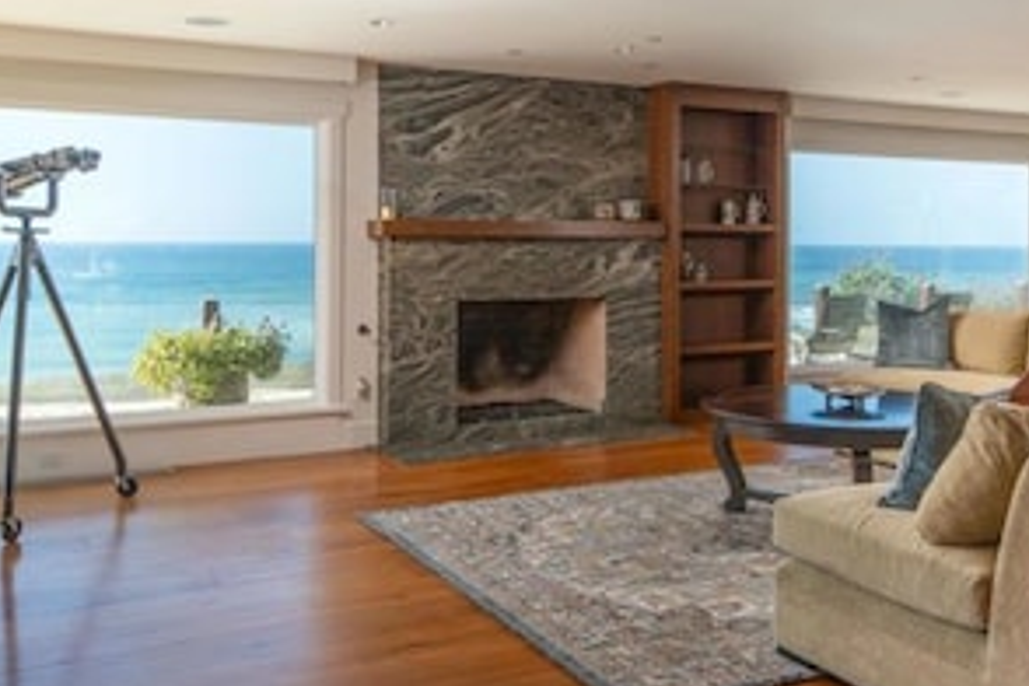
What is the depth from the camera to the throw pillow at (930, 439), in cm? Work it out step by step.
Edge pixels: (954, 388), (884, 508)
True span parallel to the image plane ≈ 39.0 cm
Span in pixels = √((954 − 884)² + (508 − 388)²) = 139 px
Focal length ≈ 1060 px
Depth = focal length × true span ÷ span in pixels = 1060 × 39.0 ÷ 139 = 297.4 cm
